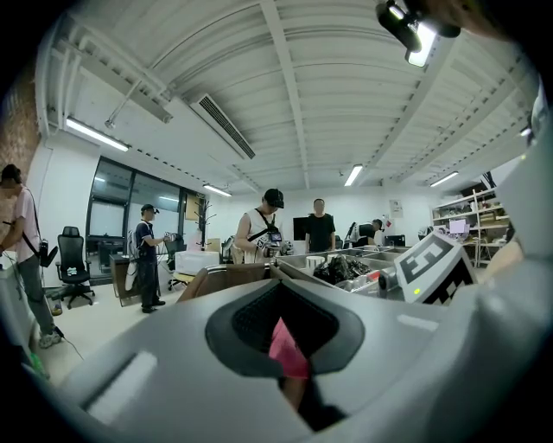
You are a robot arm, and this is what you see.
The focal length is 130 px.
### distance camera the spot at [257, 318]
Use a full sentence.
Looking through the camera, the spot at [257, 318] is about 7cm away.

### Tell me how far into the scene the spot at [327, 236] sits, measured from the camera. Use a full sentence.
The photo places the spot at [327, 236] at a depth of 218cm.

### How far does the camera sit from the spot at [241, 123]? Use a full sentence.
The spot at [241, 123] has a depth from the camera of 202cm.

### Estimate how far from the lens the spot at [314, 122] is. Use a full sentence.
The camera depth at the spot at [314, 122] is 196cm.

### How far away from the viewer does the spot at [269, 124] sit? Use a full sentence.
Measured from the camera, the spot at [269, 124] is 207cm away.

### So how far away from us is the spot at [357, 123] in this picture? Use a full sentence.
The estimated depth of the spot at [357, 123] from the camera is 185cm.

